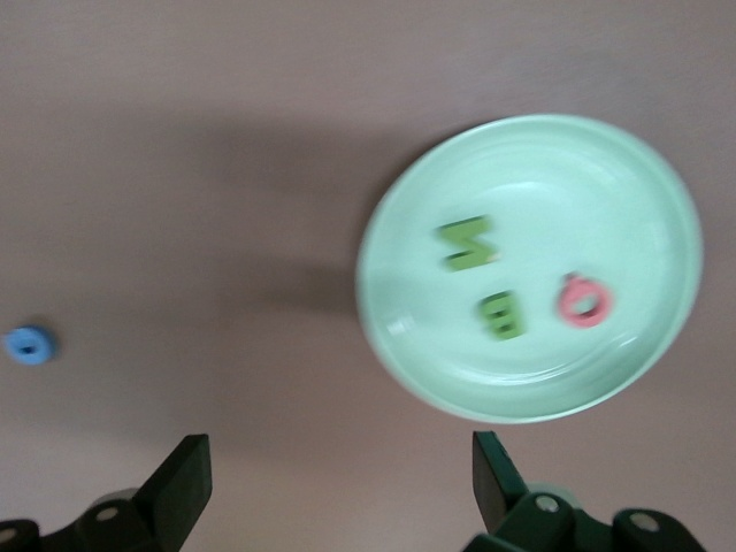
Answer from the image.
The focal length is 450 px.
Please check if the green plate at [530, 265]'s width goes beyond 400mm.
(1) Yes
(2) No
(2)
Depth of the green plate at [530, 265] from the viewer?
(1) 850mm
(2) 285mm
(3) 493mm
(2)
